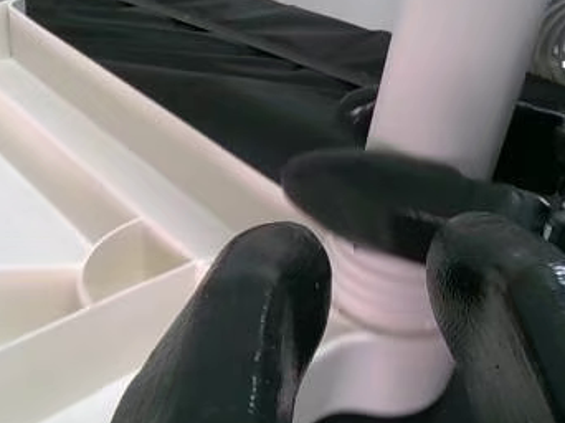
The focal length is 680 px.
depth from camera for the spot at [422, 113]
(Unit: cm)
17.4 cm
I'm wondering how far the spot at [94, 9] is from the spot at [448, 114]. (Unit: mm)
371 mm
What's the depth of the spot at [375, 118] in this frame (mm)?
189 mm
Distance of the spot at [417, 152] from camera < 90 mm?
No
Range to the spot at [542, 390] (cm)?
6.2 cm
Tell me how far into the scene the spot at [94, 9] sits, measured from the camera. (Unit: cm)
47.7 cm
